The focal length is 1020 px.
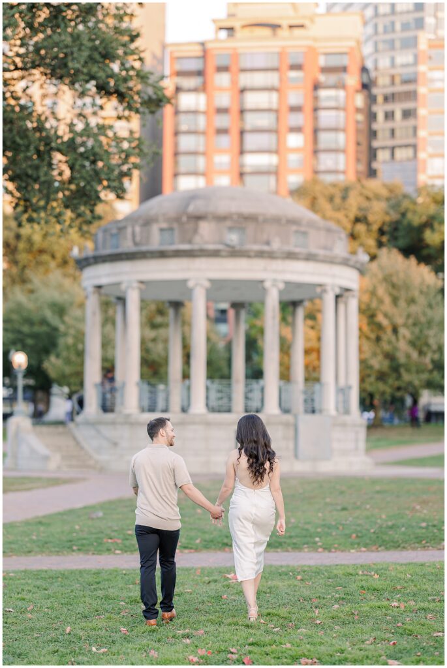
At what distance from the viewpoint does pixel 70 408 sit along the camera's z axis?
5512cm

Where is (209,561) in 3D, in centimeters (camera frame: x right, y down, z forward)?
(-19, 314, 1407)

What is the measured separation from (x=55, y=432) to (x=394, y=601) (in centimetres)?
2566

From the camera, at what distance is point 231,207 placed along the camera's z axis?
33344 millimetres

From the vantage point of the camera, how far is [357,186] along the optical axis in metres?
65.5

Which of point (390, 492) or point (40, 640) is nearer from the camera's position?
point (40, 640)

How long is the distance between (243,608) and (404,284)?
4541cm

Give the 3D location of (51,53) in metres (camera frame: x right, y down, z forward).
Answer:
(-3.44, -5.59, 20.41)

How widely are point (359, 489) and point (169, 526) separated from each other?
47.2 feet

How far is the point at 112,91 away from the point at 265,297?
41.6 ft

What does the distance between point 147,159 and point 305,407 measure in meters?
13.0

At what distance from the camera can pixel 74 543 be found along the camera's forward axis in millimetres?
15766

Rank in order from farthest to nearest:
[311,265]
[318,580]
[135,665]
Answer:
[311,265] → [318,580] → [135,665]

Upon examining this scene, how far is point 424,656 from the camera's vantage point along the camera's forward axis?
8.35 m

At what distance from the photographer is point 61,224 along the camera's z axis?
23031mm

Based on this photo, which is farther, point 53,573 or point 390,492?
point 390,492

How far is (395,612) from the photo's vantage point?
10.1 meters

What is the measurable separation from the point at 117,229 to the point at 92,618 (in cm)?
2402

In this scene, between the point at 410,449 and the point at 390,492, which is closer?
the point at 390,492

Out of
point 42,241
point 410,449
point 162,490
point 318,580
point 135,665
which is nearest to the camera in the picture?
point 135,665

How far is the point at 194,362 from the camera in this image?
3178 cm

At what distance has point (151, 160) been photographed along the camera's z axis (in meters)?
24.4

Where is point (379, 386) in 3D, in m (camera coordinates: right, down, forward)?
(8.12, 2.73, 53.22)
